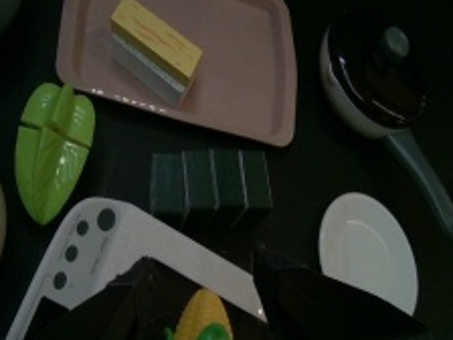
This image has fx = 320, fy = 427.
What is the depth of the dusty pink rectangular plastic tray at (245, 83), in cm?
29.9
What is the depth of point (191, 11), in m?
0.32
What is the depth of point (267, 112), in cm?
30.8
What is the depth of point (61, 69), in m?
0.26
